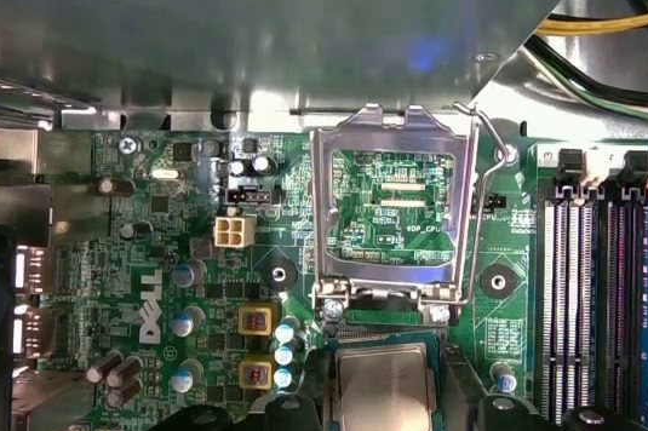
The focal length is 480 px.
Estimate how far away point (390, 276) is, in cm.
15.8
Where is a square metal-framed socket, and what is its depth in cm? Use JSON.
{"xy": [344, 281], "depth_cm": 16.0}
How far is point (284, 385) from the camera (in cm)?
16.0
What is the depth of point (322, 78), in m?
0.124
